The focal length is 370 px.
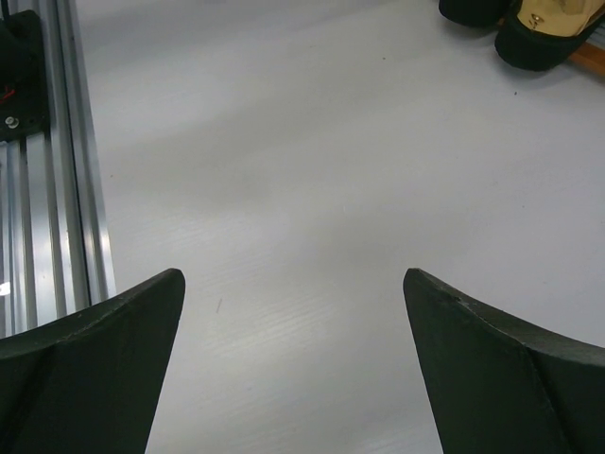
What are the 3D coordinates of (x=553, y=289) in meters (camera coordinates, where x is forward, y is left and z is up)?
(0.318, -0.218, -0.052)

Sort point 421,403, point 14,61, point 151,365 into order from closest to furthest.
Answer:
point 151,365 < point 421,403 < point 14,61

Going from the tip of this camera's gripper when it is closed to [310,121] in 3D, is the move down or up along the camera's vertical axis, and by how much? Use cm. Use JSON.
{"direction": "up", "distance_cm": 13.7}

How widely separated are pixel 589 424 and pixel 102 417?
0.326ft

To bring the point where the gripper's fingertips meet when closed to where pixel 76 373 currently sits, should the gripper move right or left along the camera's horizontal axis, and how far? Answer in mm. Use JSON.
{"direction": "left", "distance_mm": 45}

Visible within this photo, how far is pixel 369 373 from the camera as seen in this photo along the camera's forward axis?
1.019 feet

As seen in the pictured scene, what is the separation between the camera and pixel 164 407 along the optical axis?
31.8cm

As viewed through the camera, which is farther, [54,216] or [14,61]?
[14,61]

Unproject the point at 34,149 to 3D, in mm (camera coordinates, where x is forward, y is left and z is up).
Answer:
(423, 309, 93)

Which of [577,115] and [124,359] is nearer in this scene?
[124,359]

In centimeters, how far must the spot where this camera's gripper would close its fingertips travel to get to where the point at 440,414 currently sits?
6.9

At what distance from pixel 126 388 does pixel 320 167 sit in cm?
30.6

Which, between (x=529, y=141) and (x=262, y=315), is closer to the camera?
(x=262, y=315)

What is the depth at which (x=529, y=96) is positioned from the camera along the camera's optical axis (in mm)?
384

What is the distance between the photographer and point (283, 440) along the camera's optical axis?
0.300m

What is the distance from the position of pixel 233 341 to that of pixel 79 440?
256 millimetres

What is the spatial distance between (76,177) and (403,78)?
0.380m

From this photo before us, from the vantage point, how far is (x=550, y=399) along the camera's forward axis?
0.210 feet

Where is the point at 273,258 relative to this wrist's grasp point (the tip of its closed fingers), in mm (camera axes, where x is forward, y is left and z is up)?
(203, 23, -7)

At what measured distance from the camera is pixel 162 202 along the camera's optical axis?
0.385 m

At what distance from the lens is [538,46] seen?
340mm

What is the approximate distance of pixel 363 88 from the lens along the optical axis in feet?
1.336

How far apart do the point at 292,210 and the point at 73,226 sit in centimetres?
23.3

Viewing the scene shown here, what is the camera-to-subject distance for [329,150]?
385 millimetres

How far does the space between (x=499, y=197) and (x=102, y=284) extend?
15.54 inches

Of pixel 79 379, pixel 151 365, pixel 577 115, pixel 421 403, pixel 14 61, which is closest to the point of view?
pixel 79 379

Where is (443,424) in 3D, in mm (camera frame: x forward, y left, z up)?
(111, -43, -59)
